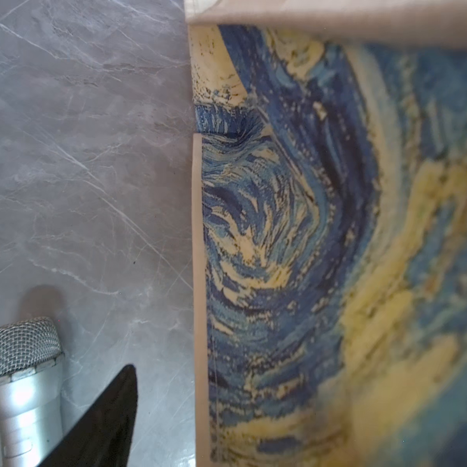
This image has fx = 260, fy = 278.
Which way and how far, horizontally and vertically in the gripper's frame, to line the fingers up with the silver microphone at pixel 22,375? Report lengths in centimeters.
left: 13.2 cm, down: 7.0 cm
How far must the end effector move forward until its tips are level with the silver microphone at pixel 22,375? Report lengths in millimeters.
51 mm
